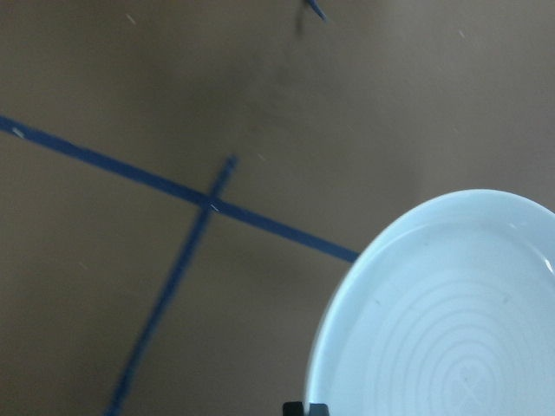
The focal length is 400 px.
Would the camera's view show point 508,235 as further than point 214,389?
No

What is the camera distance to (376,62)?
1.013 ft

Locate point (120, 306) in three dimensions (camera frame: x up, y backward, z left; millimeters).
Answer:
(-67, -280, 109)

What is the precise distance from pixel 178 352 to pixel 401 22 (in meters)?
0.300

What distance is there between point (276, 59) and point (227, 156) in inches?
3.13

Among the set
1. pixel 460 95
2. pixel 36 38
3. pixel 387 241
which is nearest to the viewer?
pixel 387 241

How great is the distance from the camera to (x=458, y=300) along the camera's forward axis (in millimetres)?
193

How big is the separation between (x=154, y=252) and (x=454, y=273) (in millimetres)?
193

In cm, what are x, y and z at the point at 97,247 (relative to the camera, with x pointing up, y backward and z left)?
(-2.5, -27.4, 12.3)

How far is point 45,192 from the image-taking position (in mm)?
266

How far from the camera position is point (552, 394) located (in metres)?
0.204

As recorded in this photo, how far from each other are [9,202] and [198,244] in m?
0.125

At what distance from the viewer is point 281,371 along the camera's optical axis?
1.009 feet

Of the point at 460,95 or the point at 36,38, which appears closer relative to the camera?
the point at 36,38

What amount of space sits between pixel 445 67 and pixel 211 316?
26.6 centimetres

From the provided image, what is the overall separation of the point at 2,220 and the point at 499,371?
0.305 metres

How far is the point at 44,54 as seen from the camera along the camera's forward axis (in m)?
0.263

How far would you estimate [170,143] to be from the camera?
0.926ft

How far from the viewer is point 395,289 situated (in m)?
0.185

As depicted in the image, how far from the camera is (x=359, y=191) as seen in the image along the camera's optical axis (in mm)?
312

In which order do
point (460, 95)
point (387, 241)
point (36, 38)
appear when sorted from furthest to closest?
point (460, 95), point (36, 38), point (387, 241)

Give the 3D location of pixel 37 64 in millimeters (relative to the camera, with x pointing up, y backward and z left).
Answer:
(95, -262, 157)
